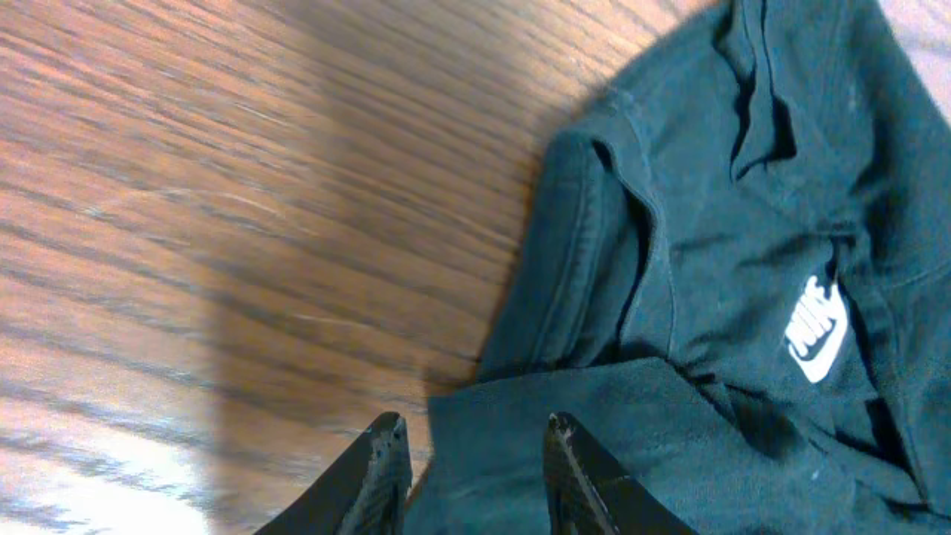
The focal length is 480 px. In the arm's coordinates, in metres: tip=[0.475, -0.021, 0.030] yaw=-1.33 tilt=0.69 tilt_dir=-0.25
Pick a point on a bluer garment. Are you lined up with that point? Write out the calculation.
Bluer garment: at (724, 320)
Going straight down, the gripper lands at: (426, 412)
Error right in the image: about 0.098 m
Error up in the image: about 0.026 m
Image right, in the arm's axes = (cos(yaw), sin(yaw)) = (cos(-1.33), sin(-1.33)) = (0.238, -0.971)
Image up, in the arm's axes = (-sin(yaw), cos(yaw)) = (0.971, 0.238)
Move = error right * image right + error up * image up = 0.098 * (0.238, -0.971) + 0.026 * (0.971, 0.238) = (0.049, -0.089) m
Goal = tip + move = (0.475, -0.021) + (0.049, -0.089) = (0.524, -0.110) m
Distance to move = sqrt(0.049^2 + (-0.089)^2) = 0.102 m
Lined up (within 0.02 m)? 0.102 >= 0.02, so no
